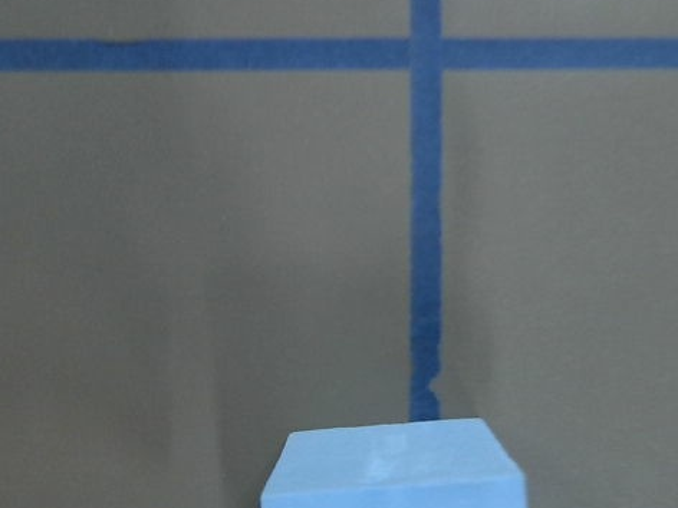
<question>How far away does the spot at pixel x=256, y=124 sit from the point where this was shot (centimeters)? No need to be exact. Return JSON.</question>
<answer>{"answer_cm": 21}</answer>
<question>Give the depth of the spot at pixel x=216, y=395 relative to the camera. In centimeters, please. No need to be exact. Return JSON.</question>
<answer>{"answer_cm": 21}</answer>
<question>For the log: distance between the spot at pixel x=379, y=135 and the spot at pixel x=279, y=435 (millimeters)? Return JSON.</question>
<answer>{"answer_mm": 100}</answer>
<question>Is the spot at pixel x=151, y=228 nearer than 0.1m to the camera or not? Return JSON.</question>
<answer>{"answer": false}</answer>
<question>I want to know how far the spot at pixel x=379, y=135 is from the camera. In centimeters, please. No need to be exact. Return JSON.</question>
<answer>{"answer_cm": 21}</answer>
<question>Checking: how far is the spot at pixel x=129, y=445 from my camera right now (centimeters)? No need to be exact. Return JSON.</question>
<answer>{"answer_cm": 22}</answer>
